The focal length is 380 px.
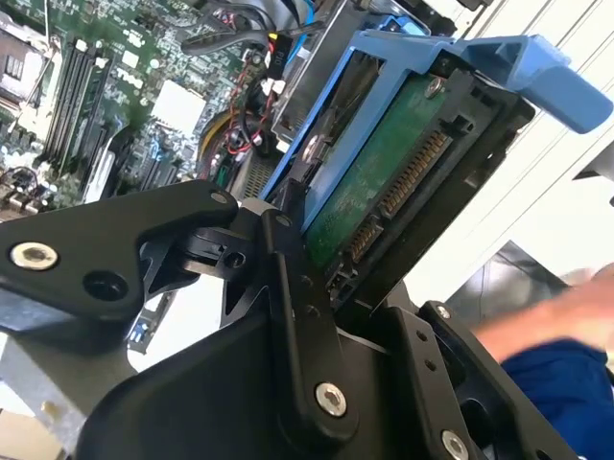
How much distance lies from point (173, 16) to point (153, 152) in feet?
0.465

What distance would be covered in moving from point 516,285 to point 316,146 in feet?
2.398

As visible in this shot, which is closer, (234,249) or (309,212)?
(234,249)

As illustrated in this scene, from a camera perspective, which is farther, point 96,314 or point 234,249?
point 234,249

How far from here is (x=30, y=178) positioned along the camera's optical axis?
17.18 inches

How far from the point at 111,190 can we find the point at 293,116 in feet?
0.887

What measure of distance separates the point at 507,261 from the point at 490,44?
725 millimetres

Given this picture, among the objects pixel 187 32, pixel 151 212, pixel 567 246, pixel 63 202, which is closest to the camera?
pixel 151 212

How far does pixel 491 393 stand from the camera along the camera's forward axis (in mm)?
96

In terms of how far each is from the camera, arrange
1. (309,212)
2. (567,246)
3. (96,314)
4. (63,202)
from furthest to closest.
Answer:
(567,246)
(63,202)
(309,212)
(96,314)

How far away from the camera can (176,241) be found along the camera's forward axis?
10.1 centimetres

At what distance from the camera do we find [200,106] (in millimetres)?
396

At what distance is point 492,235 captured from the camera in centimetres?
51.0

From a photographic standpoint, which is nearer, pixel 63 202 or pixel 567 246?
pixel 63 202

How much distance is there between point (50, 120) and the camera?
1.318 ft

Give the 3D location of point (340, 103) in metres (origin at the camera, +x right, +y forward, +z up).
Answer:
(0.015, 0.160, 0.052)

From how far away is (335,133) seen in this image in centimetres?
14.9

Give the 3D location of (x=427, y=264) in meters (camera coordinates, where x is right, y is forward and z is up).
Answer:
(0.170, 0.531, -0.051)

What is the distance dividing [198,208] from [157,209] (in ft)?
0.035

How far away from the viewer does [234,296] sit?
0.366 ft

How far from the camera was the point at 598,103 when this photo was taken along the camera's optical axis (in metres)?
0.073

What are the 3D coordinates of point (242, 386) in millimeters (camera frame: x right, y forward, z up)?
(-11, 67, -28)
